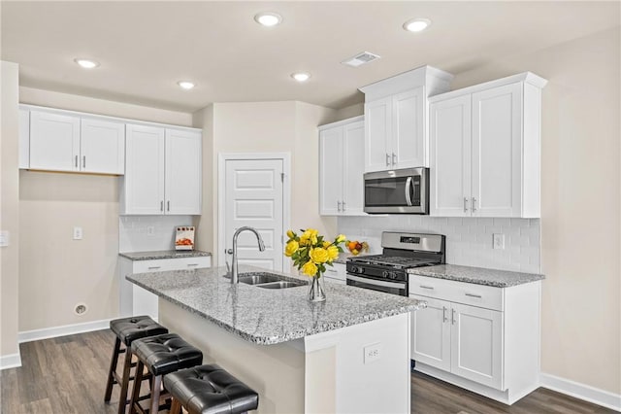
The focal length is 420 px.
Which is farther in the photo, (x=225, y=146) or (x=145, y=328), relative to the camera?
(x=225, y=146)

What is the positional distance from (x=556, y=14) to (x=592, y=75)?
65 centimetres

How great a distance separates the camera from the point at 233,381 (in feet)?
6.38

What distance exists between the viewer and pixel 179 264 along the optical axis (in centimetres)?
489

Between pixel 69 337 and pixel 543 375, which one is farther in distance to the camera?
pixel 69 337

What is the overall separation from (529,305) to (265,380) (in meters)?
2.19

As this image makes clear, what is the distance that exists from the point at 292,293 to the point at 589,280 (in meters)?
2.22

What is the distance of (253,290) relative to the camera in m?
2.61

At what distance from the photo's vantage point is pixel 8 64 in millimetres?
3621

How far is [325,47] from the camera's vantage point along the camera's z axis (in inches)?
130

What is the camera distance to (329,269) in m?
4.44

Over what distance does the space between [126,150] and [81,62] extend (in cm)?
125

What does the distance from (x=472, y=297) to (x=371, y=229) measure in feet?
5.77

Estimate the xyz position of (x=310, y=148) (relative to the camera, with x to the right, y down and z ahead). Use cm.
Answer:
(1, -70, 503)

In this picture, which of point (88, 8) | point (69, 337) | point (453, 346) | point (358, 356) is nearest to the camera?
point (358, 356)

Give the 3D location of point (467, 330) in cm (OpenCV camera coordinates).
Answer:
(118, 93, 316)

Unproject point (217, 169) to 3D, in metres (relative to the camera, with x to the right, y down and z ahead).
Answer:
(-1.10, -0.44, 4.97)

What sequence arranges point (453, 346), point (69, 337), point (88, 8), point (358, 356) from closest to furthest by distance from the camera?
point (358, 356), point (88, 8), point (453, 346), point (69, 337)

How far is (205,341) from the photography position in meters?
2.64

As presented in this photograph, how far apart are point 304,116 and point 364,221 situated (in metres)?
1.42

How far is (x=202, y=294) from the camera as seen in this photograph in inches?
96.6

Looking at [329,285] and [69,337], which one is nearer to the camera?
[329,285]

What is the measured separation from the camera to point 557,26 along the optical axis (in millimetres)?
2912
